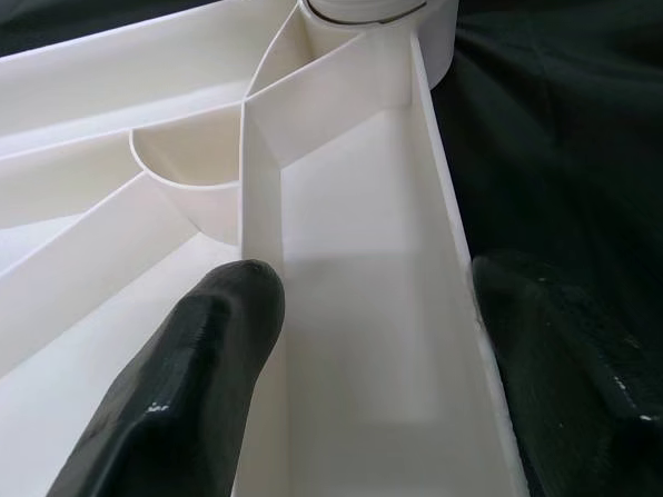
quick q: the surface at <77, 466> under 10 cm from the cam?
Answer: yes
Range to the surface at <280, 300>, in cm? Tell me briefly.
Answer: The surface at <280, 300> has a depth from the camera of 11.0 cm.
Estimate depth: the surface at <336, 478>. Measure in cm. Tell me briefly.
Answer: Looking through the camera, the surface at <336, 478> is about 10.9 cm away.
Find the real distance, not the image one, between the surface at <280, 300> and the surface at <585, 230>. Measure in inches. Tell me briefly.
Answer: As the crow flies, the surface at <280, 300> to the surface at <585, 230> is 3.0 in.
